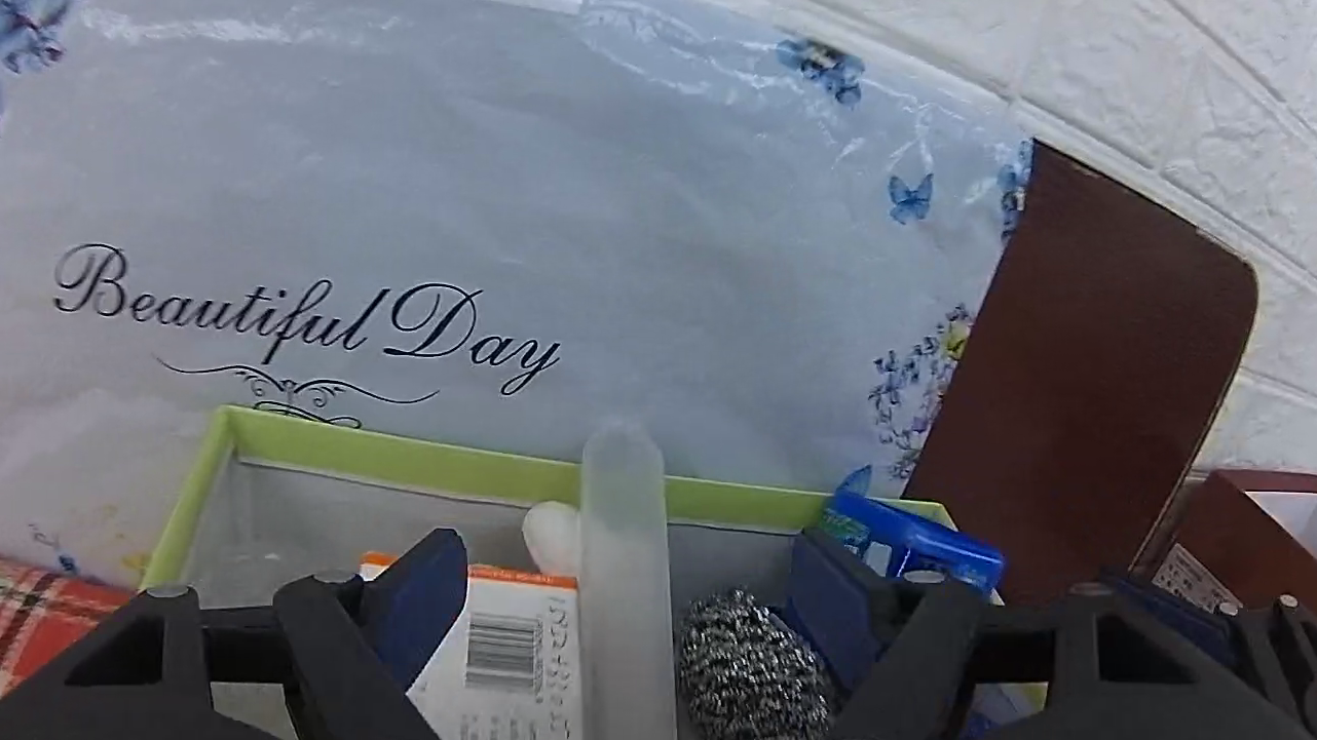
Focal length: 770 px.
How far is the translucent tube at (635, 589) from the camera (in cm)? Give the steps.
True size ≈ 2.8 cm
Edges: (578, 591), (669, 588)
Size in the image = √((669 - 578)² + (591 - 588)²) = 91 px
Depth = focal length · true size / size in the image = 770 · 2.8 / 91 = 23.7 cm
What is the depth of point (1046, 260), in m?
0.264
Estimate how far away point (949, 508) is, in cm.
31.2
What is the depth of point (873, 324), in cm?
26.0
